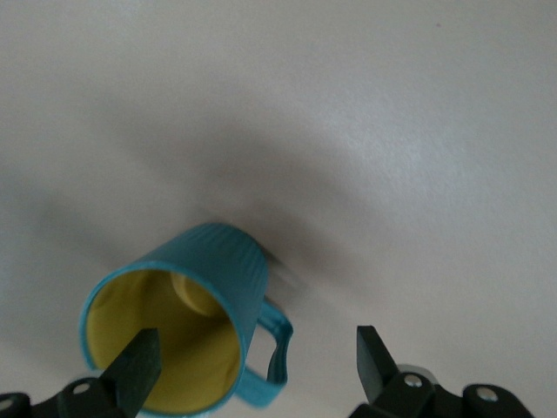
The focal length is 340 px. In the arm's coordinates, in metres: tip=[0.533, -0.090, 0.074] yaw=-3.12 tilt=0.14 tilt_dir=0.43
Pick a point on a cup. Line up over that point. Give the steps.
Cup: at (218, 262)
Spot straight below the gripper: (277, 276)
Error right in the image ≈ -0.024 m
Error up in the image ≈ 0.030 m
Image right, in the arm's axes = (cos(yaw), sin(yaw)) = (cos(-3.12), sin(-3.12)) = (-1.000, -0.022)
Image up, in the arm's axes = (-sin(yaw), cos(yaw)) = (0.022, -1.000)
Move = error right × image right + error up × image up = -0.024 × (-1.000, -0.022) + 0.030 × (0.022, -1.000) = (0.025, -0.029) m
Goal = tip + move = (0.533, -0.090) + (0.025, -0.029) = (0.558, -0.119) m
Length of the move = √(0.025² + (-0.029)²) = 0.038 m
Lined up before the move (within 0.02 m)? 0.038 ≥ 0.02, so no
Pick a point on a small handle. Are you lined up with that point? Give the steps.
Small handle: at (276, 347)
Spot straight below the gripper: (277, 276)
Error right in the image ≈ -0.002 m
Error up in the image ≈ -0.054 m
Image right, in the arm's axes = (cos(yaw), sin(yaw)) = (cos(-3.12), sin(-3.12)) = (-1.000, -0.022)
Image up, in the arm's axes = (-sin(yaw), cos(yaw)) = (0.022, -1.000)
Move = error right × image right + error up × image up = -0.002 × (-1.000, -0.022) + (-0.054) × (0.022, -1.000) = (0.001, 0.054) m
Goal = tip + move = (0.533, -0.090) + (0.001, 0.054) = (0.534, -0.036) m
Length of the move = √(0.001² + 0.054²) = 0.054 m
Lined up (within 0.02 m)? 0.054 ≥ 0.02, so no
